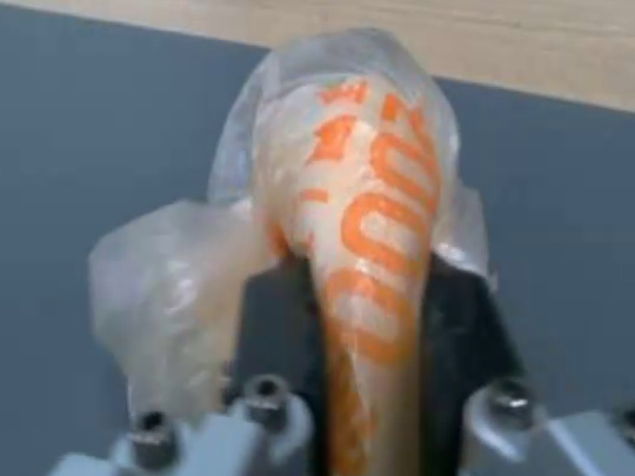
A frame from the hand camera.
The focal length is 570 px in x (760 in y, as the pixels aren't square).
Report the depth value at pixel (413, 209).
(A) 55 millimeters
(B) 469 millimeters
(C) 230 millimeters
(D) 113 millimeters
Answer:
D
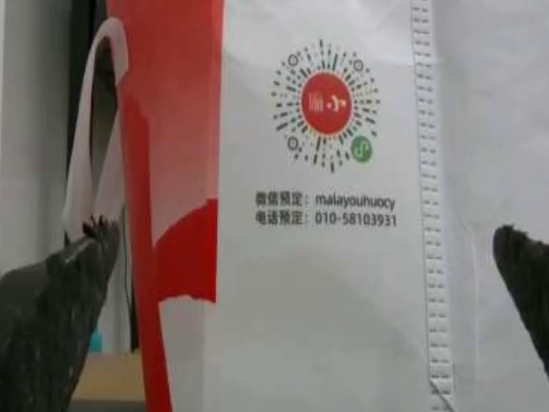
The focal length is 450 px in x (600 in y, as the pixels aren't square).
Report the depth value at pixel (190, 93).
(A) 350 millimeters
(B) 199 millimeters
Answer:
B
